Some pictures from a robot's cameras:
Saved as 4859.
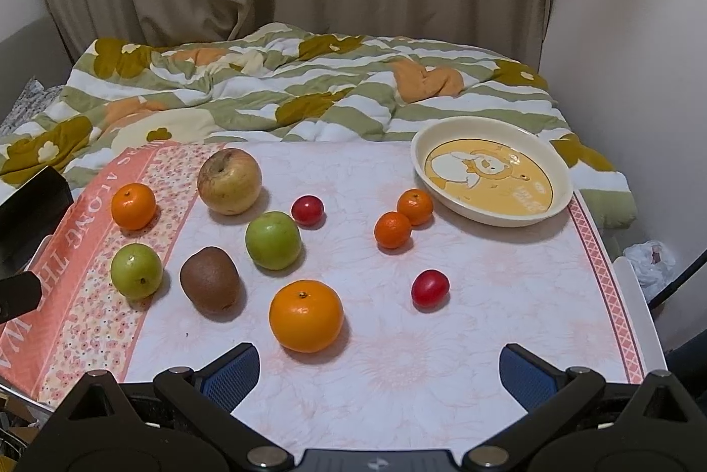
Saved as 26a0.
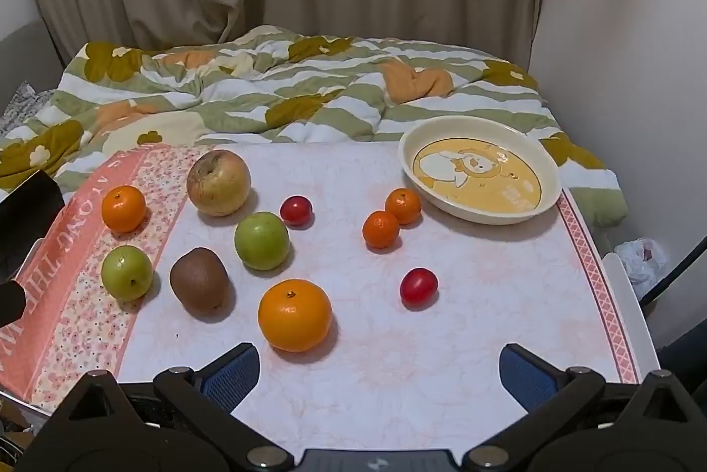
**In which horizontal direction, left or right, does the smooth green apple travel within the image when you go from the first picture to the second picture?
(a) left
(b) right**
a

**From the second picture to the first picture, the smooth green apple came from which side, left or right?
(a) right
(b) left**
b

